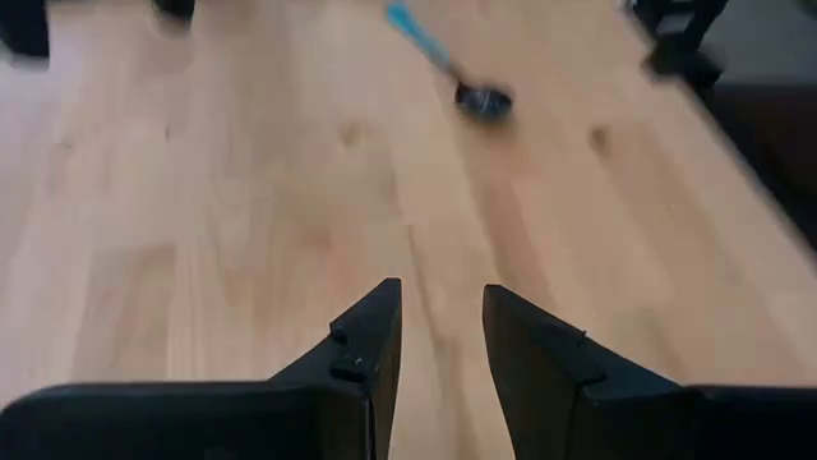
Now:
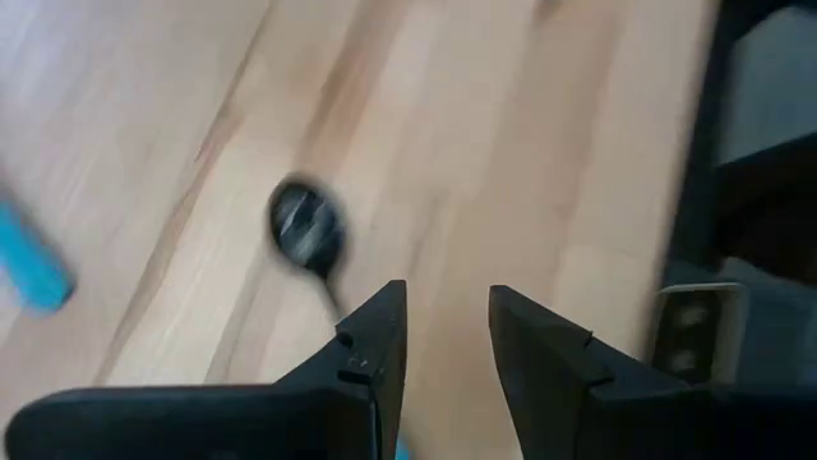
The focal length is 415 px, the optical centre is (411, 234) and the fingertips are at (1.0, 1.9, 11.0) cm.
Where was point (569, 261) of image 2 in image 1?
[776, 309]
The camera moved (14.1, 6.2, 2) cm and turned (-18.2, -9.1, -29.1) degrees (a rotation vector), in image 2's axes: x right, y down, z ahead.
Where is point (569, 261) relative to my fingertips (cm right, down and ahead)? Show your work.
In image 1: (776, 309)
Lens distortion: small
With the camera's turn undone = (776, 309) rotated by (18.2, 9.1, 29.1) degrees = (811, 380)
Disparity in x = 811 − 569 = 242 px
Pixels from centre = 811 − 411 = 400 px
Depth = (focal length × move right − pixels from centre × move ahead) / disparity = (415 × 14.1 − 400 × 2) / 242 = (5851.5 − 800) / 242 = 5051.5 / 242 = 20.9 cm
Right of the camera = (x − centre x) × depth / focal length = (569 − 411) × 20.9 / 415 = 8.0 cm
Down from the camera = (y − centre y) × depth / focal length = (261 − 234) × 20.9 / 415 = 1.4 cm
Offset = (right, down, depth) − fingertips = (8.0, 1.4, 20.9) − (1.0, 1.9, 11.0) = (7.0, -0.5, 9.9) cm
Is that point where the fingertips would close? no
